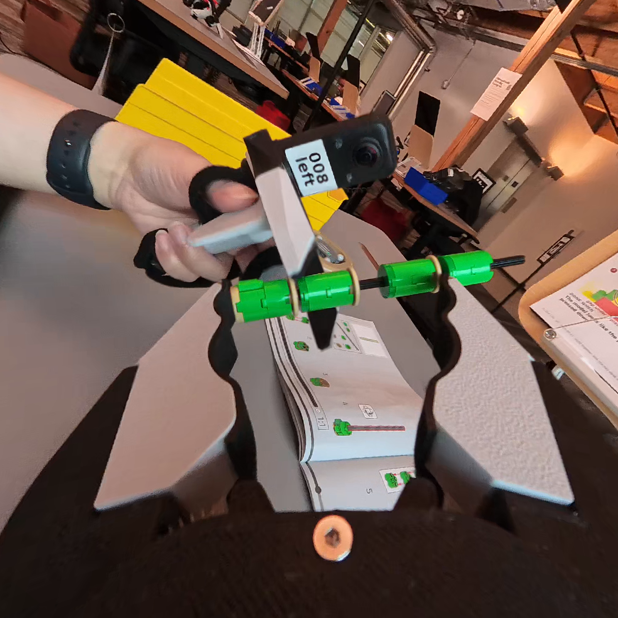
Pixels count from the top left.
Prompt: I'd like the distance from the camera to the green bamboo stalk located at 328,290.
Response: Approximately 138 millimeters.

Prompt: Between the point at 567,24 and the point at 262,587, which is nearer the lens?
Response: The point at 262,587.

Prompt: Of the point at 467,483 and the point at 107,147, which is a longer way from the camera?
Response: The point at 107,147.

Prompt: The point at 551,251 or the point at 166,391, which one's closer?
Response: The point at 166,391.

Prompt: how about the point at 251,259, is it farther than 100 millimeters from the camera
Response: Yes.

Prompt: If I drew a straight line from the point at 567,24 to the green bamboo stalk located at 328,290, how long would it be?
Response: Approximately 4140 millimeters.

Prompt: Any idea how far the point at 467,483 is from the point at 262,587?
Response: Approximately 41 millimeters.

